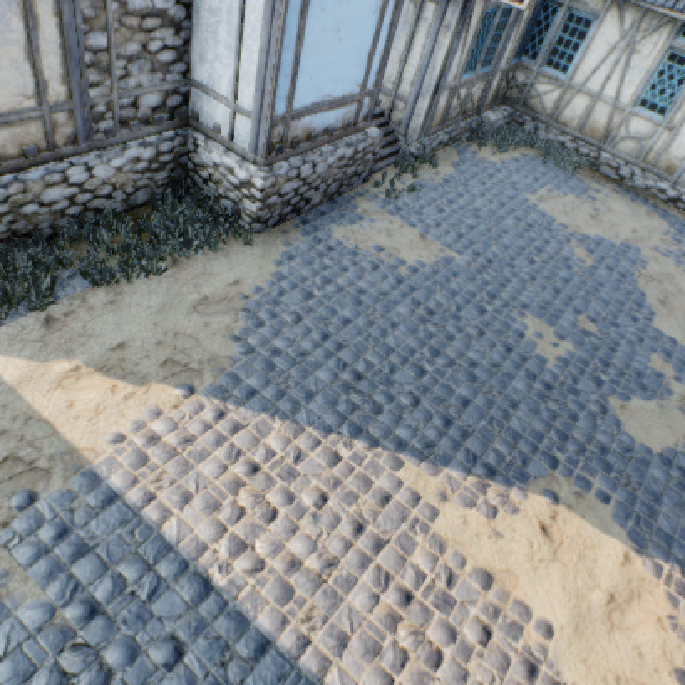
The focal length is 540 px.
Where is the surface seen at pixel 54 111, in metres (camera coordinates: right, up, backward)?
(-3.65, 2.89, -6.78)

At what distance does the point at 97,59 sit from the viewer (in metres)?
6.95

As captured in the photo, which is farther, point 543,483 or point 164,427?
point 543,483

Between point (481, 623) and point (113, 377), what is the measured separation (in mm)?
4703

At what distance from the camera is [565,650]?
16.5ft

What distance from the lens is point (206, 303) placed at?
7.32 m

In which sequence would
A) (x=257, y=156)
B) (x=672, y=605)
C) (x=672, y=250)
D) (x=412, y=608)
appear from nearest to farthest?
(x=412, y=608), (x=672, y=605), (x=257, y=156), (x=672, y=250)

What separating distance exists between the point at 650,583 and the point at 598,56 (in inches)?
484

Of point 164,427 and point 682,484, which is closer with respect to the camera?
point 164,427

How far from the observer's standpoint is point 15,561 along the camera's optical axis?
14.5ft

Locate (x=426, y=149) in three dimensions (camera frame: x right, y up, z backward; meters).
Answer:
(1.81, 4.20, -12.22)

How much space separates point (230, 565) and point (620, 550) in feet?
14.2

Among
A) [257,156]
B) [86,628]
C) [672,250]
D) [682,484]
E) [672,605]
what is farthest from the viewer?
[672,250]

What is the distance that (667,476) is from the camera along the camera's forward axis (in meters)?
7.02

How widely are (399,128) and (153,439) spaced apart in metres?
9.07

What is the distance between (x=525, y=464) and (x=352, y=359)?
8.31 feet

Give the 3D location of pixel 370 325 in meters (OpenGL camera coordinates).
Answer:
(0.39, 0.21, -7.80)

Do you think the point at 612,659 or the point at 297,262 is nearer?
the point at 612,659

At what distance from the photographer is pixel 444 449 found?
21.2 feet

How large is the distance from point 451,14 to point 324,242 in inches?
203

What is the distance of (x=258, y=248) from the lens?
851 centimetres

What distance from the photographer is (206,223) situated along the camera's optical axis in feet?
27.7

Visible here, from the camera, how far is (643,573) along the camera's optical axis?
587cm
